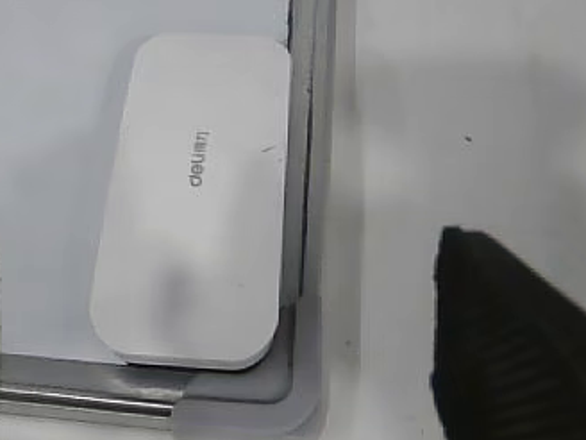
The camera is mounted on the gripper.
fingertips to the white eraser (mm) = 190
